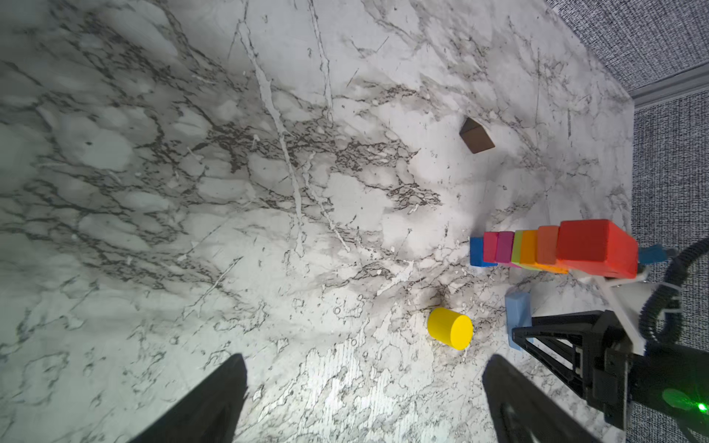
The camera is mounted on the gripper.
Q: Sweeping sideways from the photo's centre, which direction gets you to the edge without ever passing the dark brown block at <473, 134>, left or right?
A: left
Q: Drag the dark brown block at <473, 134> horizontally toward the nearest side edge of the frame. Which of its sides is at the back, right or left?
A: left
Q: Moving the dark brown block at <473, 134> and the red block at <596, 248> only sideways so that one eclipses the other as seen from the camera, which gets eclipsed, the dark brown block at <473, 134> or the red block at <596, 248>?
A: the dark brown block
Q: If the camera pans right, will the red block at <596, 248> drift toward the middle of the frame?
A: yes
